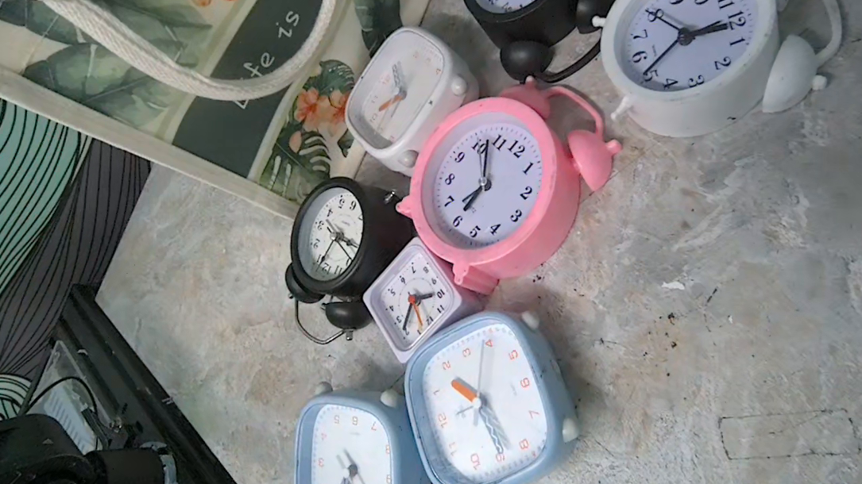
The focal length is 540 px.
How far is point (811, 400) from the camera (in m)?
0.257
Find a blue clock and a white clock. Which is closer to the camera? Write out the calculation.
Blue clock: pixel (491, 405), depth ≈ 31.6 cm
White clock: pixel (416, 81), depth ≈ 39.3 cm
Compare the depths: 31.6 < 39.3
Closer: blue clock
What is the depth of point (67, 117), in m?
0.302
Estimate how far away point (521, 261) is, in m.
0.330
